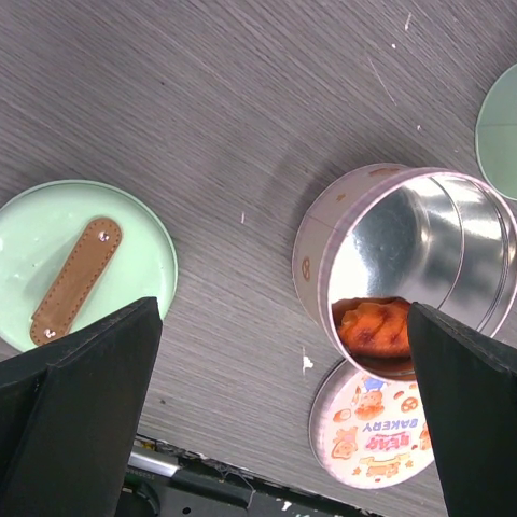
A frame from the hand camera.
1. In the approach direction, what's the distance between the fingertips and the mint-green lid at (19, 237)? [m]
0.065
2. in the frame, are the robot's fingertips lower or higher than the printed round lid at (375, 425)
higher
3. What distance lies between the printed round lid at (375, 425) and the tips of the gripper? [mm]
230
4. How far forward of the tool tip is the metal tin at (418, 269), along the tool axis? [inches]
4.7
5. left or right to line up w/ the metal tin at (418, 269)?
right
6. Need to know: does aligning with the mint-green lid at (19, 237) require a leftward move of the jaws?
yep
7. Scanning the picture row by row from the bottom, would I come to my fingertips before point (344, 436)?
nope
